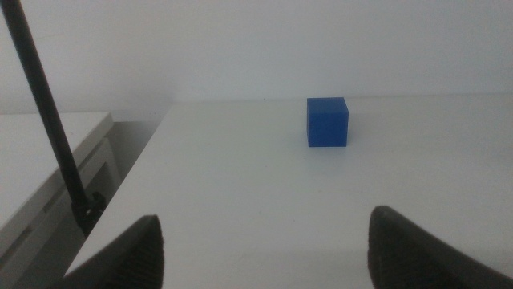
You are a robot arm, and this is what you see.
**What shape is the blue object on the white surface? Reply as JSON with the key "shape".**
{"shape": "cube"}

**how far ahead along the gripper direction is the blue cube @ (327, 121)
No need to be exact.**
33 cm

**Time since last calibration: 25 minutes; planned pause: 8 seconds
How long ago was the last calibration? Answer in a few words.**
25 minutes ago

**Estimate how much forward motion is left before the fingertips draw even with the thin black pole @ (49, 112). No need to be exact.**
29 cm

**In this picture, the blue cube @ (327, 121) is left of the gripper or right?**
right

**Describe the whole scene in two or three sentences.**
A blue cube sits near the far edge of a mostly empty white surface, with a pale wall behind it. A thin black pole slants down on the left side. Two dark, blurry gripper fingers are visible at the bottom of the view.

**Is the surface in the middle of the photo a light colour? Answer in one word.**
Yes

**Check whether the thin black pole @ (49, 112) lies right of the TCP.**
no

